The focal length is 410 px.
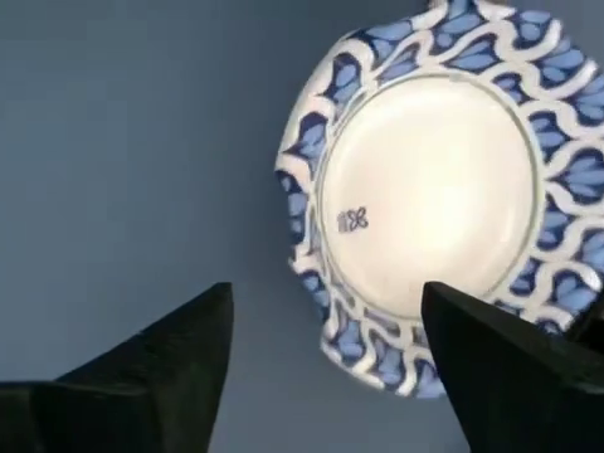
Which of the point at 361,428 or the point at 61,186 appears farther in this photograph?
the point at 361,428

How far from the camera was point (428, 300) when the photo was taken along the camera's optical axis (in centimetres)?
10.3

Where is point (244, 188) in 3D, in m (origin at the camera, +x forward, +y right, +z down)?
(0.191, -0.027, -0.018)

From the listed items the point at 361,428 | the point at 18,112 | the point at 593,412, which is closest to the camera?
the point at 593,412

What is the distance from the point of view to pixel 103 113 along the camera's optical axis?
0.171 meters

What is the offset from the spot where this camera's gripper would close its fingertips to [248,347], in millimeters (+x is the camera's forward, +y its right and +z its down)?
(90, -34, 40)

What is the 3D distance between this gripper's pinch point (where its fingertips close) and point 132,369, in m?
0.059

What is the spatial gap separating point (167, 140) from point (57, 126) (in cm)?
4.4

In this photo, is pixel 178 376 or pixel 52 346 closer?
pixel 178 376

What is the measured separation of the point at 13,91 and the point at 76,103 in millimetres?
23

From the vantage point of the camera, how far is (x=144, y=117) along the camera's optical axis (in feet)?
0.576

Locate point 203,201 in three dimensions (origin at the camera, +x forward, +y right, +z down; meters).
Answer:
(0.186, -0.045, -0.011)

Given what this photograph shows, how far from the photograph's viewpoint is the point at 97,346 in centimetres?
17.9

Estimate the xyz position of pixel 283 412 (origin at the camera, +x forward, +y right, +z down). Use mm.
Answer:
(207, -9, 95)

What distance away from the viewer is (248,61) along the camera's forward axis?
182 mm

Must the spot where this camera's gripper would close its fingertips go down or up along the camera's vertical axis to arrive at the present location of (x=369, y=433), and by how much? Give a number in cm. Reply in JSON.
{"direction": "down", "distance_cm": 9.2}

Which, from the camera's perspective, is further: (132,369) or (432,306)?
(432,306)

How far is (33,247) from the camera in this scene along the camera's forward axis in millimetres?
166

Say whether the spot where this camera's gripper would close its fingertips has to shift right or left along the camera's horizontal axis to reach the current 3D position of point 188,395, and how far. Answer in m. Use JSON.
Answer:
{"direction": "left", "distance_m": 0.027}

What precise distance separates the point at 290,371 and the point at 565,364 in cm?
16.0

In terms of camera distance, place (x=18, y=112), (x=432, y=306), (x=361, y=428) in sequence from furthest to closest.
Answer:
(x=361, y=428)
(x=18, y=112)
(x=432, y=306)

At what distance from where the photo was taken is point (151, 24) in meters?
0.171

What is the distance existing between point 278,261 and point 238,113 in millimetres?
72

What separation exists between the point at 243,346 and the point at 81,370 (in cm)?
14.3

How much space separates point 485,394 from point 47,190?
174 millimetres

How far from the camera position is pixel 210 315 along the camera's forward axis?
0.275ft

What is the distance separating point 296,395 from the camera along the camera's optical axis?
0.685 feet
